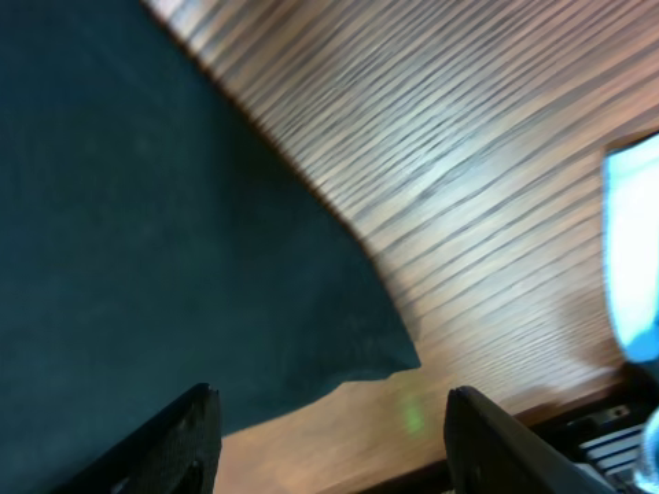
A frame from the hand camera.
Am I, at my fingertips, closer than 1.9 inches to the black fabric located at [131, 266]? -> no
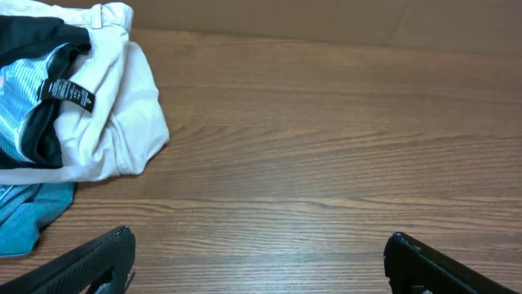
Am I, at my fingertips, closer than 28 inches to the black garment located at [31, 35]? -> yes
